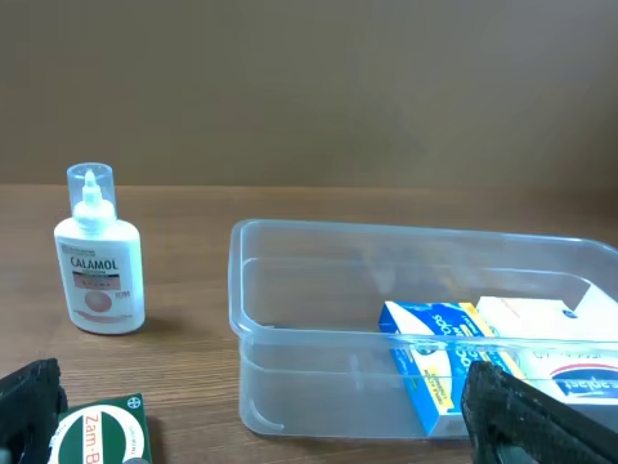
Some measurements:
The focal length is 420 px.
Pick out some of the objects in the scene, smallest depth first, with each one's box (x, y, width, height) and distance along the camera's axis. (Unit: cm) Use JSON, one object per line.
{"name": "green box", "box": [49, 393, 103, 71], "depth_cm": 24.0}
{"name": "white lotion bottle", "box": [54, 162, 91, 172], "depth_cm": 29.9}

